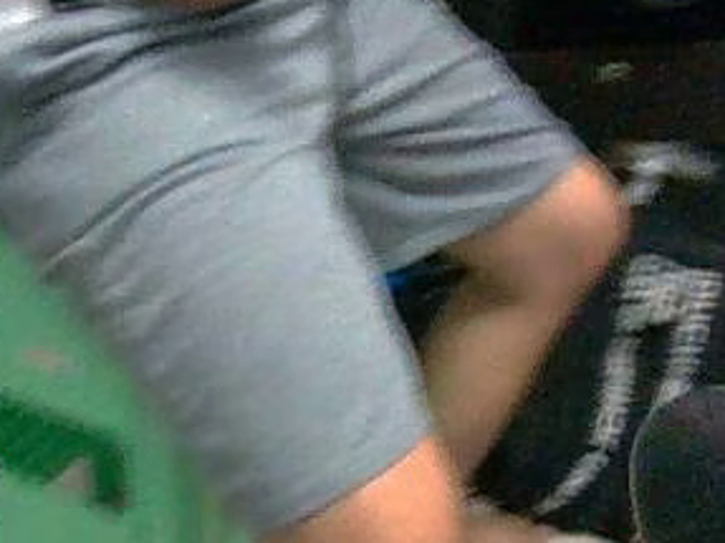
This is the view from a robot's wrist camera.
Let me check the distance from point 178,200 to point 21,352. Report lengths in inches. About 12.4 in.
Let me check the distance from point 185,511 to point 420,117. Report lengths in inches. About 14.2 in.
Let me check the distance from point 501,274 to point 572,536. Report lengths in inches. About 17.1 in.
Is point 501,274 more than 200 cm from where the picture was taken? No.
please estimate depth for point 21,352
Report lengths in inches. About 33.1 in.
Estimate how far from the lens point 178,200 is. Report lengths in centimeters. About 60.3 cm.
